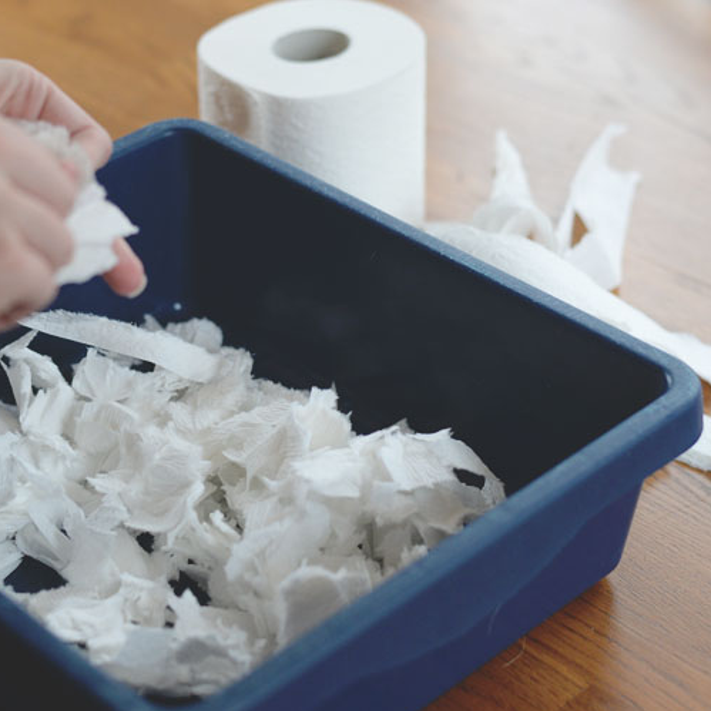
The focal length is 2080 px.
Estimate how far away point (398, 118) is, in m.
1.033
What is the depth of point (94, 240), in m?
0.763
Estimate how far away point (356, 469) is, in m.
0.845
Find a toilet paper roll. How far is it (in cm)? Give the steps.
Position in the image: (325, 93)
Edge pixels: (214, 27), (422, 153)
Span in the image = sqrt((422 - 214)^2 + (153 - 27)^2) = 243 px
Real span: about 12.0 cm
Distance = focal length * real span / span in the image = 2080 * 12.0 / 243 = 102.7 cm
